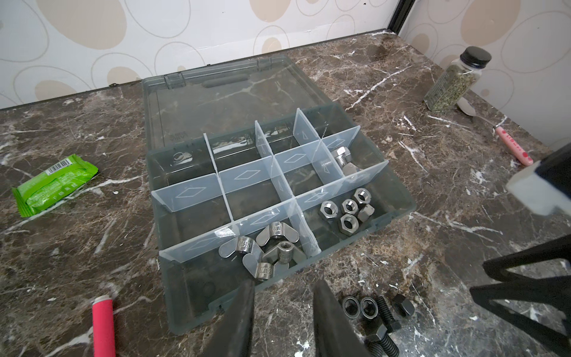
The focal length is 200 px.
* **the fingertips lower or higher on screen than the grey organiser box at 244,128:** lower
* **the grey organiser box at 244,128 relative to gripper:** left: 54mm, then up: 15mm, then forward: 234mm
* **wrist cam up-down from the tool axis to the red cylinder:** down: 125mm
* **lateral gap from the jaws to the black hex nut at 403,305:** right: 135mm
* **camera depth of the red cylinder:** 195mm
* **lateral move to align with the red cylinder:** left: 174mm
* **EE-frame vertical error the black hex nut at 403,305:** down: 132mm
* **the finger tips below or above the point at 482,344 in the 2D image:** above
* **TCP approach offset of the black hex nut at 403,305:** 77mm
